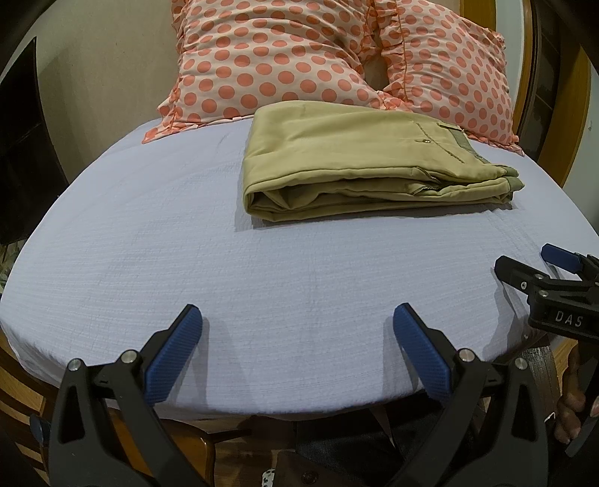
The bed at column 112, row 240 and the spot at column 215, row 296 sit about 12.3 centimeters from each other.
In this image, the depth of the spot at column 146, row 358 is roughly 6.3 centimeters.
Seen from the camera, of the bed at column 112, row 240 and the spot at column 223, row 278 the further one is the bed at column 112, row 240.
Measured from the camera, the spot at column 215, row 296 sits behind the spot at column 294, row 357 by 2.2 centimeters.
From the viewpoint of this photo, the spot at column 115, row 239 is 15.3 centimeters away.
